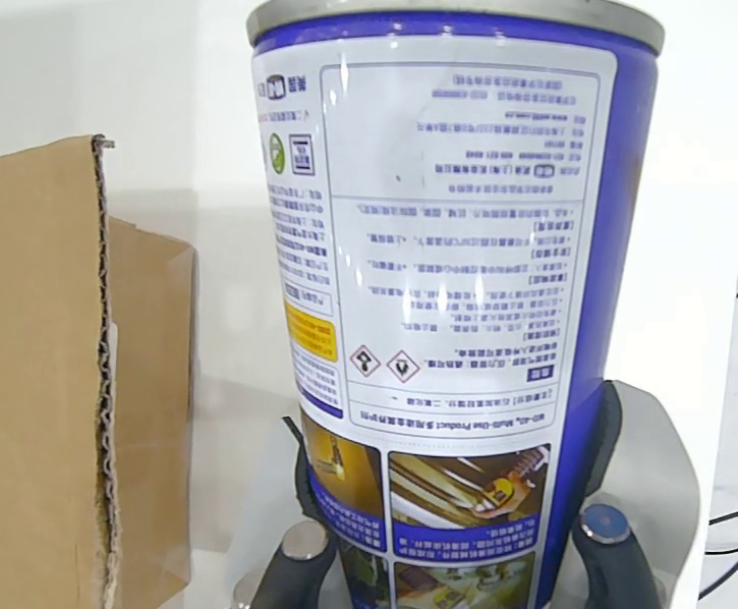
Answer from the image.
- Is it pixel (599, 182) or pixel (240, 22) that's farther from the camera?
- Pixel (240, 22).
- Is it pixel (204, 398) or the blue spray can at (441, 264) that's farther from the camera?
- Pixel (204, 398).
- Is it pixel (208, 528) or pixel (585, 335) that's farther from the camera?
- Pixel (208, 528).
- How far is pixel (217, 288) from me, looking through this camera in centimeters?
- Approx. 35.8 cm.
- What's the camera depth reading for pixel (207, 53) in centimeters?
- Approx. 36.6 cm.
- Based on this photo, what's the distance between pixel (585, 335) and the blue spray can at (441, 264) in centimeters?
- Approx. 2.7 cm.
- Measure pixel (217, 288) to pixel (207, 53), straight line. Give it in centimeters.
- Approx. 15.1 cm.
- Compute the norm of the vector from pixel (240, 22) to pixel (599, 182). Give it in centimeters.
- Approx. 35.1 cm.
